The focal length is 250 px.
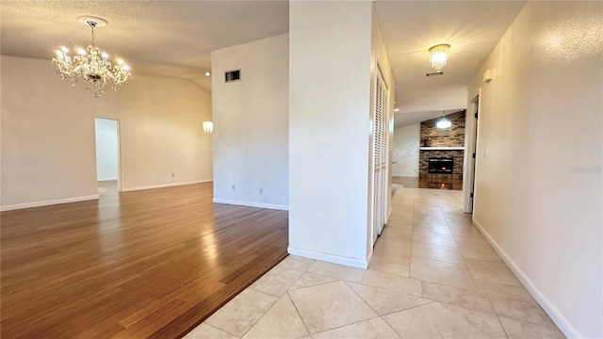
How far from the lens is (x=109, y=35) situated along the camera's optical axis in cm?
417

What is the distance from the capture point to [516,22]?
256 cm

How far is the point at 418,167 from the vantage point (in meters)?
12.8

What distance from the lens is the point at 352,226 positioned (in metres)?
2.47

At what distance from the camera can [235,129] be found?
5.42 m

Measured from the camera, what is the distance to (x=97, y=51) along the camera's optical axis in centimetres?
398

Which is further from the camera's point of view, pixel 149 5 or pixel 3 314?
pixel 149 5

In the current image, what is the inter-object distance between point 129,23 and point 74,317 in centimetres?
397

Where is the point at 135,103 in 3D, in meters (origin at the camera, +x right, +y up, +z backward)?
(-4.63, 1.85, -6.99)

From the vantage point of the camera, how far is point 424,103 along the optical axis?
7227mm

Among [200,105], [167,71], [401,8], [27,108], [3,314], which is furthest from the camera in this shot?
[200,105]

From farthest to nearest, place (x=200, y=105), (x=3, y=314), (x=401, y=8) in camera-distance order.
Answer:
(x=200, y=105)
(x=401, y=8)
(x=3, y=314)

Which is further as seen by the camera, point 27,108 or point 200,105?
point 200,105

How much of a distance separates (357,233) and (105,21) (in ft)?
15.0

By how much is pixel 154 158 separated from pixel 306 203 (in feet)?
21.8

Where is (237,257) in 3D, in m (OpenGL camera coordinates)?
(-0.67, -0.93, -2.66)

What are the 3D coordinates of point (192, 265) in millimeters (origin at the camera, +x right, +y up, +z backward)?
(-1070, -941, -2469)

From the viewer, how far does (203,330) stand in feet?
5.16

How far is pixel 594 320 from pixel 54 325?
10.4 feet

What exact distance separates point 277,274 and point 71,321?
4.76 feet

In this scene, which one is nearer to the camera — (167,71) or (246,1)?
(246,1)

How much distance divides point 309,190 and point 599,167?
2023 millimetres

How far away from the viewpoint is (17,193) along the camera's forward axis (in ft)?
15.9
